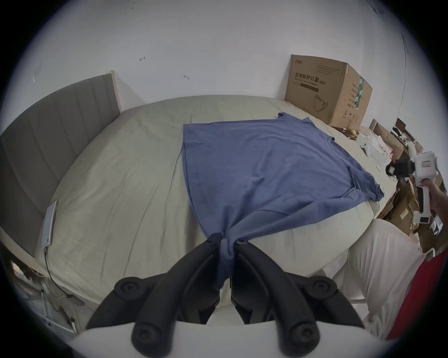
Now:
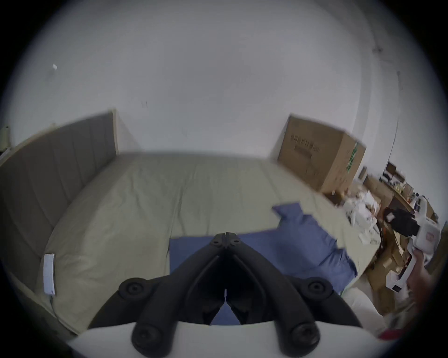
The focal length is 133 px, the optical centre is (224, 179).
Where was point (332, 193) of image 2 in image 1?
[343, 129]
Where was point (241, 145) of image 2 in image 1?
[245, 85]
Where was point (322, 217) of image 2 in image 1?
[336, 140]
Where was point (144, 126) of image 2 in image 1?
[144, 79]
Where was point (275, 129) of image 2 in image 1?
[278, 69]
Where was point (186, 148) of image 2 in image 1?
[190, 92]
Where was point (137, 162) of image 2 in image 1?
[142, 109]
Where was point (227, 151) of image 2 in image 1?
[232, 91]
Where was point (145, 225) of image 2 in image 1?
[153, 139]
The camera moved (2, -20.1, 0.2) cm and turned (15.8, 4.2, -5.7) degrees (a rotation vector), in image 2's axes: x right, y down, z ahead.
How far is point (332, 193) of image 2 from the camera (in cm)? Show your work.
In image 1: (343, 129)
Lens distortion: too large to triangulate
Depth by eye ≈ 84.6 cm
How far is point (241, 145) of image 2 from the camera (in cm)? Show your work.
In image 1: (245, 85)
Lens distortion: too large to triangulate
Depth by eye ≈ 113.9 cm
